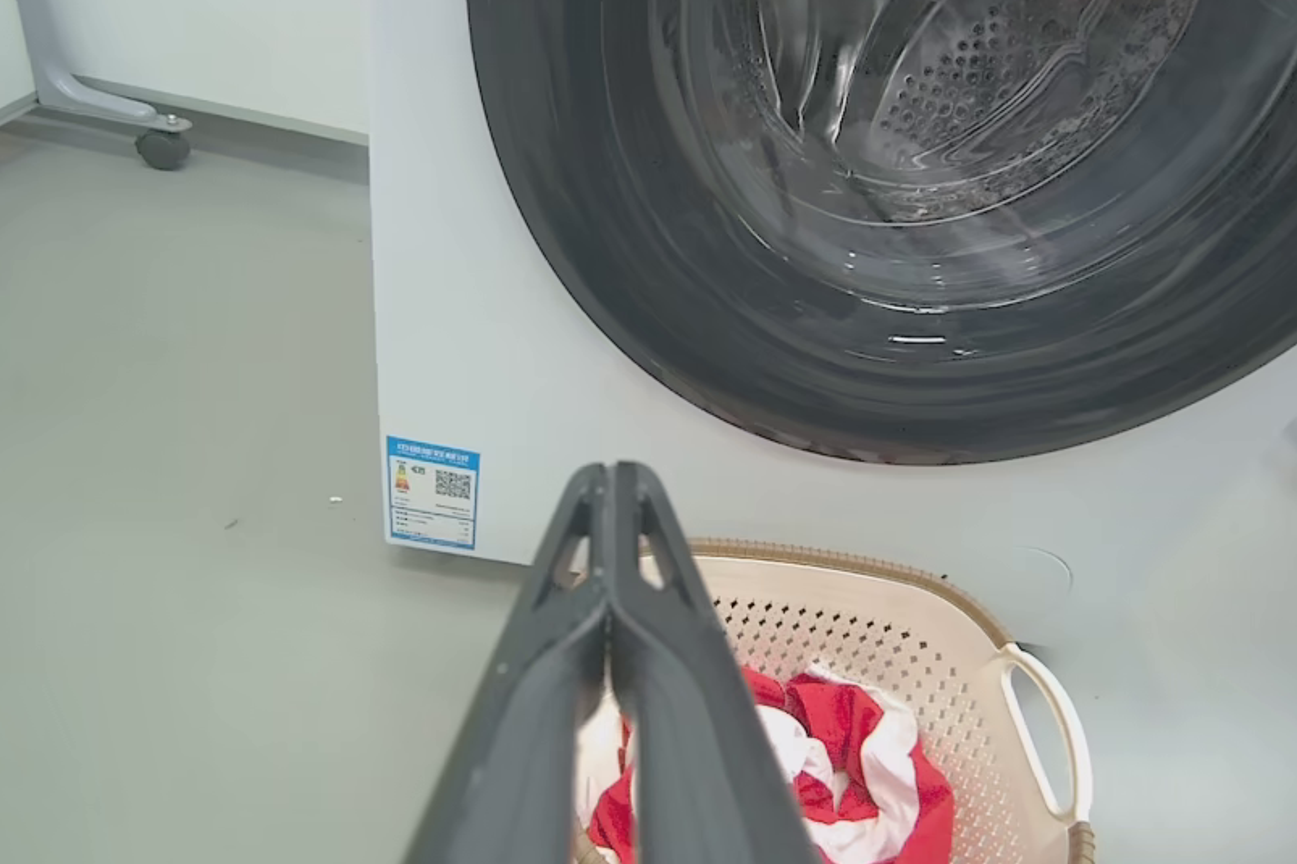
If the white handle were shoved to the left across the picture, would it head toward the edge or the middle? The middle.
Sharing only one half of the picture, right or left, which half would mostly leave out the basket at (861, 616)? Left.
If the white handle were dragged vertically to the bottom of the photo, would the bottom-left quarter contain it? No.
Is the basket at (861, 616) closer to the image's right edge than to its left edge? Yes.
